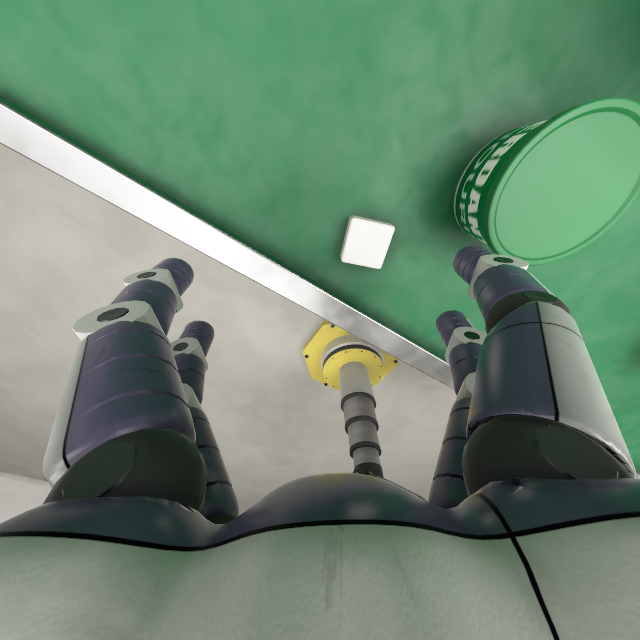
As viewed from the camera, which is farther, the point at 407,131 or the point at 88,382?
the point at 407,131

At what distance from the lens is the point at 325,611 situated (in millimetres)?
24

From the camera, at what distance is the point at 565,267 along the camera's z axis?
28.9 cm

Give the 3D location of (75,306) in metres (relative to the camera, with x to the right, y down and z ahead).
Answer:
(-1.366, -0.075, 1.282)

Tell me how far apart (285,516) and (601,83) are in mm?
381

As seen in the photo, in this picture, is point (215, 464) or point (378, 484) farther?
point (215, 464)

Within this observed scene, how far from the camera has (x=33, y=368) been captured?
1.551 m

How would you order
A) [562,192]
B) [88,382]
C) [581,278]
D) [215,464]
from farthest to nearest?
[581,278]
[562,192]
[215,464]
[88,382]

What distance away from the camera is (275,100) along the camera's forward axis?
0.681 feet

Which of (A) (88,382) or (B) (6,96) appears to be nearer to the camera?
(A) (88,382)

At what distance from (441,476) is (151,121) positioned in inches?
13.90

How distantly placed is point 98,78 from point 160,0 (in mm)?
83

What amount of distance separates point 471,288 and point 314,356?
128.0cm

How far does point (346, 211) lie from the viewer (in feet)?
0.843

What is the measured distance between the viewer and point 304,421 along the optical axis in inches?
72.64

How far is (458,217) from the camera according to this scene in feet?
0.818

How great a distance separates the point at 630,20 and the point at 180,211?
0.414m

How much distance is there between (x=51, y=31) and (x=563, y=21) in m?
0.410

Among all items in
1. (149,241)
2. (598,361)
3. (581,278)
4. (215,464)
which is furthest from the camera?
(149,241)

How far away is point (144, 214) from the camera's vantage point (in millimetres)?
244

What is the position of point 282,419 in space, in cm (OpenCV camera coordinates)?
(-29.9, 79.5, 183.4)

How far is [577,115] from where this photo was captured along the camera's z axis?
0.508 ft

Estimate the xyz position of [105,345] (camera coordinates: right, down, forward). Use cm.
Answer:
(-7.6, 0.9, 8.2)
